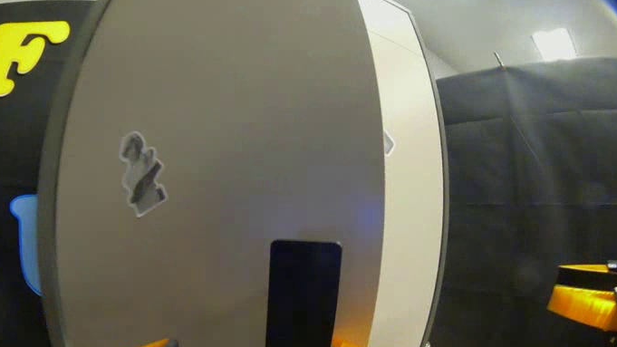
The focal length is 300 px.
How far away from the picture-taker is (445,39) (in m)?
2.088

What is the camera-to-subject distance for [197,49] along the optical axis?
177mm

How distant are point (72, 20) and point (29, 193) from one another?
2.075ft

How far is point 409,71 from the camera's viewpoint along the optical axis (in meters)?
0.476

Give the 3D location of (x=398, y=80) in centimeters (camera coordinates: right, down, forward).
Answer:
(15.9, -18.2, 46.0)

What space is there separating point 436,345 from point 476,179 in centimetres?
86.8

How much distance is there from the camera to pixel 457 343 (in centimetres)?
96.9

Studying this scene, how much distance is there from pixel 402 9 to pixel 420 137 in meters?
0.331

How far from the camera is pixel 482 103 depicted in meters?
1.148

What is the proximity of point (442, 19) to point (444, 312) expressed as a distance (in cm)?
226.5

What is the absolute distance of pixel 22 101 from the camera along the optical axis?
0.458 m

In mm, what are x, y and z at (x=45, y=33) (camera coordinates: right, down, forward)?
(-728, -533, 496)

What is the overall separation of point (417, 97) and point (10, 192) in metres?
0.927

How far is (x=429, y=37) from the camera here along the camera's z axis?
2130 millimetres

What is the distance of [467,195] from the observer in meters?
1.164

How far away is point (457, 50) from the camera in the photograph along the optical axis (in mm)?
2174

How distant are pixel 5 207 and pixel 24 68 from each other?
45.0cm

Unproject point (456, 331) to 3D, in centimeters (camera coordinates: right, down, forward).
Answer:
(71.4, 74.6, 99.9)
